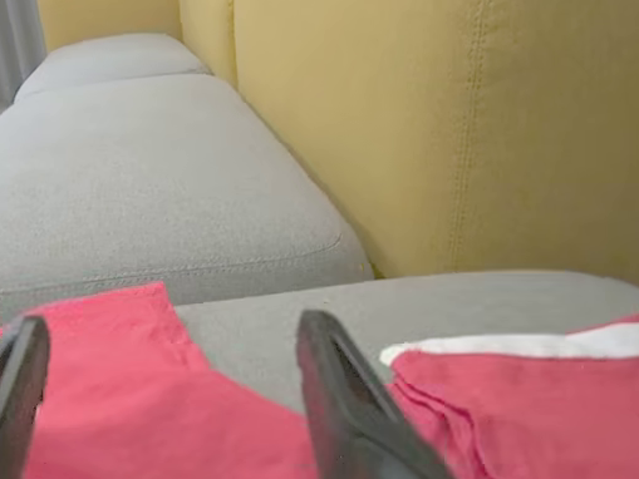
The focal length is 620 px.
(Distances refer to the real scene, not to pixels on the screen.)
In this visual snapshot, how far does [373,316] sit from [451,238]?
8.82 inches

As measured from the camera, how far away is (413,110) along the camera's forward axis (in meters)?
0.626

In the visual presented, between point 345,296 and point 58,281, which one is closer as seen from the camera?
point 345,296

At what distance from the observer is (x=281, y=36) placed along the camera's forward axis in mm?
1077

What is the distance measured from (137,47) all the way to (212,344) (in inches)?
77.93

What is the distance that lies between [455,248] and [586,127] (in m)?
0.143

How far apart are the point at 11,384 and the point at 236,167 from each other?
70.5 cm

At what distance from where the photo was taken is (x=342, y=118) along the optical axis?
0.802 metres

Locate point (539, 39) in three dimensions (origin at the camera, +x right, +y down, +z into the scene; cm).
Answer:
(16.5, -15.4, 54.6)

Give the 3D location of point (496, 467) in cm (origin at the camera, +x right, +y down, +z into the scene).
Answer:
(5.9, 7.8, 22.5)

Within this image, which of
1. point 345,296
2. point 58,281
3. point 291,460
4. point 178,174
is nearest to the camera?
point 291,460

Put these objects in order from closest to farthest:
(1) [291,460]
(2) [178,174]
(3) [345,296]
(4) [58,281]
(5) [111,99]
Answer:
(1) [291,460] < (3) [345,296] < (4) [58,281] < (2) [178,174] < (5) [111,99]

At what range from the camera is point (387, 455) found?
0.078 m

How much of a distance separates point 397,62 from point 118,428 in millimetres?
502

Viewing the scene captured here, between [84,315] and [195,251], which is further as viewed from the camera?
[195,251]

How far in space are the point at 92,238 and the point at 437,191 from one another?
12.99 inches

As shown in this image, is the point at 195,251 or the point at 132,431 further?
the point at 195,251

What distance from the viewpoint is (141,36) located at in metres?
2.330

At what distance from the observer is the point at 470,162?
0.590 m

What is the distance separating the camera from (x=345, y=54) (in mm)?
772

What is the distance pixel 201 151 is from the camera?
83.0cm

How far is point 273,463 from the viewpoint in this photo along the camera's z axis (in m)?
0.232

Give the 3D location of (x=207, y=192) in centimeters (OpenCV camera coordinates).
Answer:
(-12.2, -5.2, 68.0)
